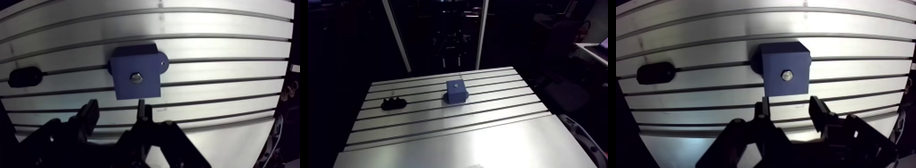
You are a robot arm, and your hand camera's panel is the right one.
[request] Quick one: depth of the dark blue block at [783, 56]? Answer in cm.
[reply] Estimated at 25.4 cm.
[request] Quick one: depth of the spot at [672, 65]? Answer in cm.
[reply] Estimated at 32.8 cm.
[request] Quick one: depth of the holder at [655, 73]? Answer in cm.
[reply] Estimated at 32.0 cm.
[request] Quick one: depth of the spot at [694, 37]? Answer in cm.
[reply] Estimated at 30.4 cm.
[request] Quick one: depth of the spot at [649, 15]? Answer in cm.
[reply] Estimated at 27.5 cm.
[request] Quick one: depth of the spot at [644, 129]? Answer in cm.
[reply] Estimated at 41.4 cm.
